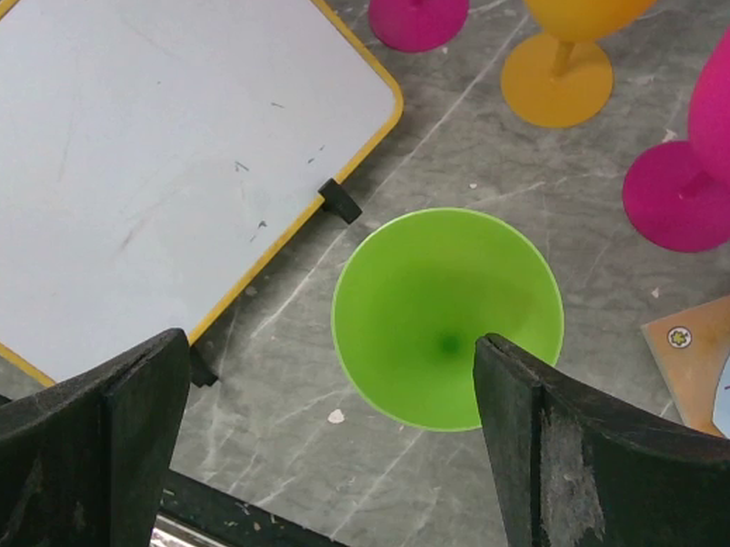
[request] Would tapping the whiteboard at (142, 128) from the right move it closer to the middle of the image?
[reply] no
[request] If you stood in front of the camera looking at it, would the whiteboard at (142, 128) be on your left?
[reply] no
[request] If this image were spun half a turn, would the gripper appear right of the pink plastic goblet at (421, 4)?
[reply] yes
